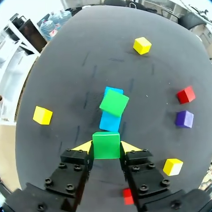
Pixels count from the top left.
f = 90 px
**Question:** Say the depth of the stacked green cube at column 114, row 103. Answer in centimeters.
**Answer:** 12.2

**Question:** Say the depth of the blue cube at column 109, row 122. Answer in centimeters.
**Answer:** 14.7

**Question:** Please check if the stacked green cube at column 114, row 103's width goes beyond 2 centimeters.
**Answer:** yes

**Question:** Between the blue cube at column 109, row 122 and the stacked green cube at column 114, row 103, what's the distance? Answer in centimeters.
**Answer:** 3.8

